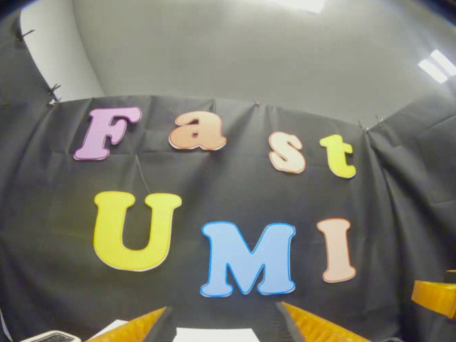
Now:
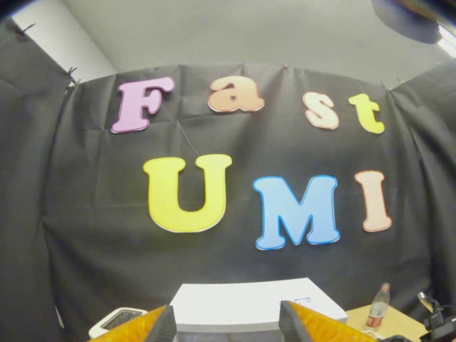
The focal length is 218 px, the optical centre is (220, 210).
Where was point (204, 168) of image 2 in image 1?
[152, 207]
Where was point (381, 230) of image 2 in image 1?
[343, 281]
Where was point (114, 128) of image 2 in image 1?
[77, 154]
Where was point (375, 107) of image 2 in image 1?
[348, 150]
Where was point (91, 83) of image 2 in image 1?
[68, 104]
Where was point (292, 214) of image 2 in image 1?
[242, 263]
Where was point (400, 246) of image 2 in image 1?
[365, 295]
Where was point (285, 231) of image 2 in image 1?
[233, 279]
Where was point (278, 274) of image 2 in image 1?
[221, 323]
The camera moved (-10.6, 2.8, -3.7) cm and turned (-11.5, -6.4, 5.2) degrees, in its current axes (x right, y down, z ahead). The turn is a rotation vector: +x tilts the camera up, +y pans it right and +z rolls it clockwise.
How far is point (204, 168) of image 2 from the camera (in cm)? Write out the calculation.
In image 1: (152, 207)
Lens distortion: too large to triangulate
Depth ≈ 82.3 cm
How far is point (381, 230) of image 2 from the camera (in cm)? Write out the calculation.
In image 1: (343, 281)
Lens distortion: too large to triangulate
Depth ≈ 79.9 cm
